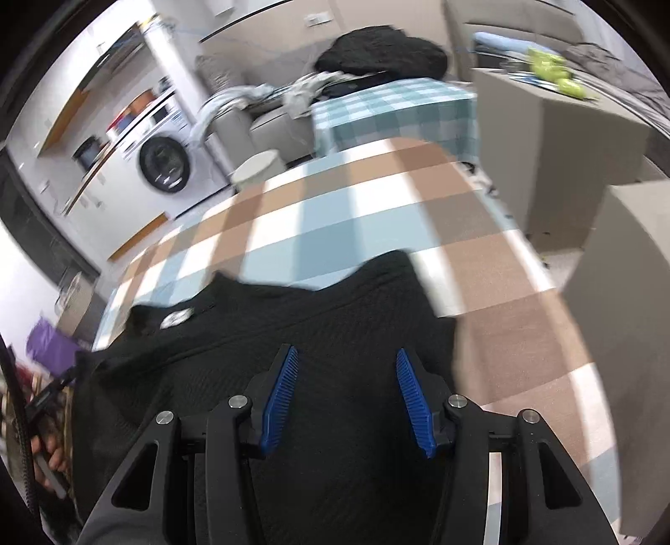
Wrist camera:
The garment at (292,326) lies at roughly 19.1 centimeters from the camera.
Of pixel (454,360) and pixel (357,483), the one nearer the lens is pixel (357,483).
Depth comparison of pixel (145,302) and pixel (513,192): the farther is pixel (513,192).
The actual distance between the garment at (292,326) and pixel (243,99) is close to 162.4 centimeters.
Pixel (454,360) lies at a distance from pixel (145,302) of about 41.9 centimeters.
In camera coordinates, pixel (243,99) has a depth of 115.7 centimeters.
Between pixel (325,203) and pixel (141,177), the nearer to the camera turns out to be pixel (325,203).
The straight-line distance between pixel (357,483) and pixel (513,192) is 75.5 centimeters.
